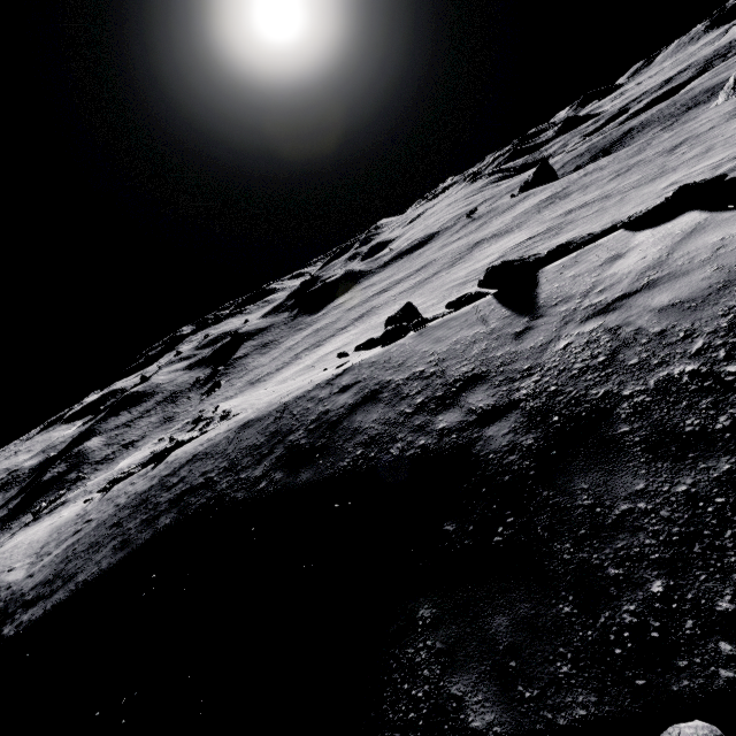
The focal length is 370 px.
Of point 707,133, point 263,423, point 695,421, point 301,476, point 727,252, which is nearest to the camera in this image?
point 695,421

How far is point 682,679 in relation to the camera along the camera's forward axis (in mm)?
2217

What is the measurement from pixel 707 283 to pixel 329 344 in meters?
59.3

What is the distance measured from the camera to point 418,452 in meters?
5.21

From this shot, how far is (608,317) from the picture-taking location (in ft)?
16.4

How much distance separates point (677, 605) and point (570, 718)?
103 cm

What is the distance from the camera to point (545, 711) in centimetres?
254

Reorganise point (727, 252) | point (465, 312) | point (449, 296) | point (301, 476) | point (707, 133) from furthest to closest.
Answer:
point (707, 133) > point (449, 296) > point (465, 312) > point (301, 476) > point (727, 252)

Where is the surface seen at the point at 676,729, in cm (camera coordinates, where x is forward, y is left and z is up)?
(210, -176, -206)

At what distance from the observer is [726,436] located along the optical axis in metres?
2.93

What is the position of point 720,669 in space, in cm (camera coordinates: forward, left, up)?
(214, -205, -176)

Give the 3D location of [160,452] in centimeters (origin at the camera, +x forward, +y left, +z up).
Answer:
(1758, 992, -404)

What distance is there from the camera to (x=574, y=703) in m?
2.46

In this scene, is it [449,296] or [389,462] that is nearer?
[389,462]

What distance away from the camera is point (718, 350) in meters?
3.52

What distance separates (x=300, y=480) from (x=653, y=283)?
612 cm

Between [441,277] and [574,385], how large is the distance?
61.3 metres

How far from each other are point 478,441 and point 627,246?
4.92 meters

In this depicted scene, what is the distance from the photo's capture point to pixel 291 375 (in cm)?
5059

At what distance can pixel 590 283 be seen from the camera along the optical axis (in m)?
6.31

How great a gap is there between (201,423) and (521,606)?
99.4 feet

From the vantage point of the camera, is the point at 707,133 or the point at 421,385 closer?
the point at 421,385

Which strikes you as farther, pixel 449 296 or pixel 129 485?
pixel 449 296
